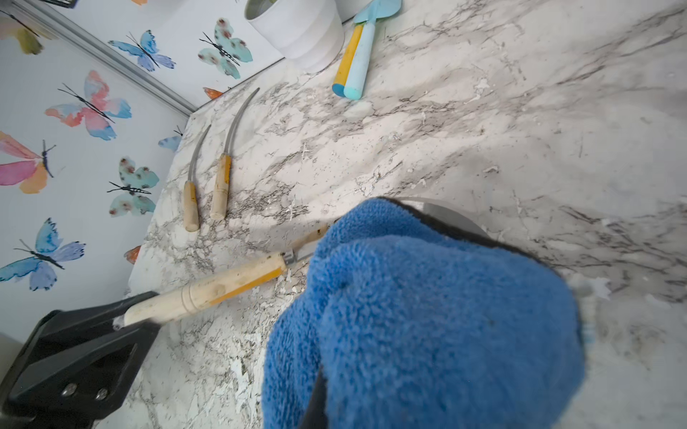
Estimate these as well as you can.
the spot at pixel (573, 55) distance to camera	20.7 cm.
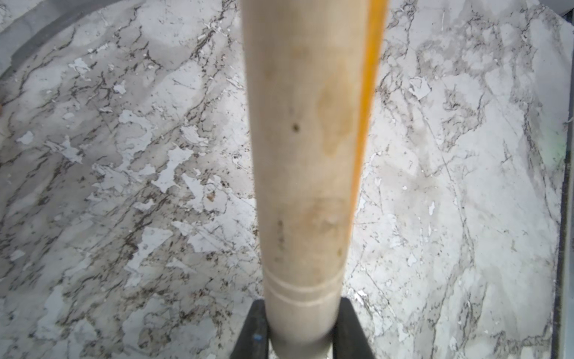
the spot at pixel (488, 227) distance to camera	18.1 cm.
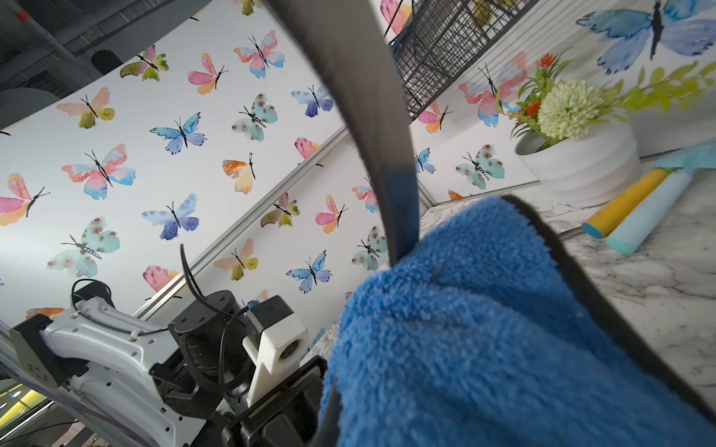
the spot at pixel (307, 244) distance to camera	80.9 cm.
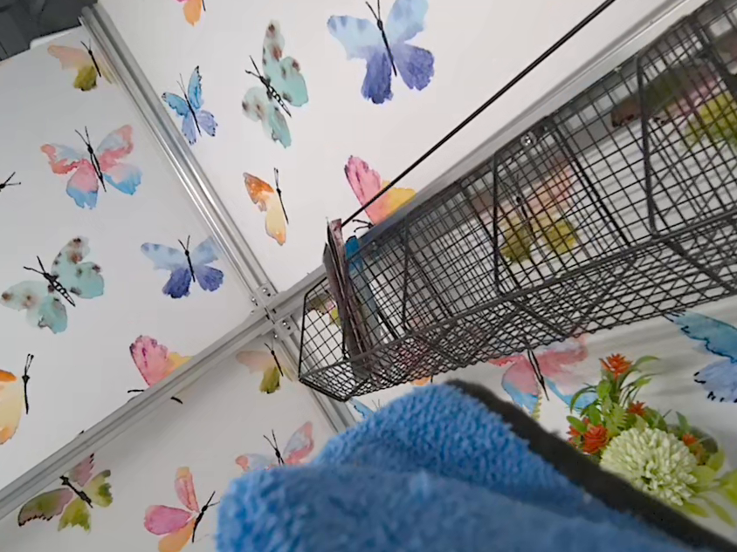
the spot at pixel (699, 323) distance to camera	51.9 cm.
